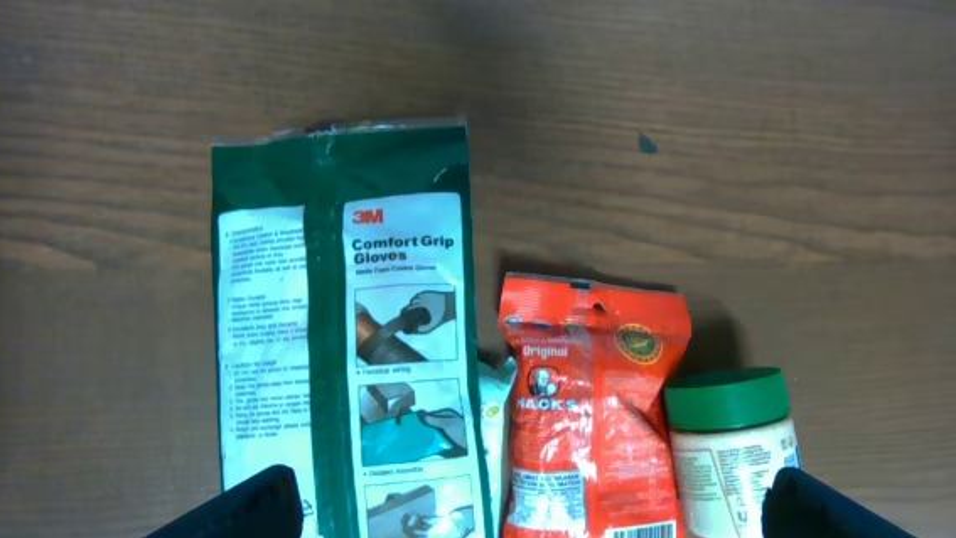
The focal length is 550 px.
Determine if the green glove pack is positioned left of the end effector. Return a boolean. Answer: true
Q: lateral offset of the green-lidded jar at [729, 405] from the end effector's fingertips. In centimetres, please. Reply in plain English. Answer: It comes to 10.4 cm to the right.
Tell me how much farther the gripper must advance to line up with the green-lidded jar. In centimetres, please. Reply in plain English. Answer: 16.0 cm more.
What is the lateral distance, with direction, from the gripper tips to the red snack bag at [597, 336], in centimetres? Reply in plain English. Answer: That's 3.8 cm to the right.
depth of the green glove pack
In centimetres, please. Reply in plain English. Answer: 26.5 cm, roughly.
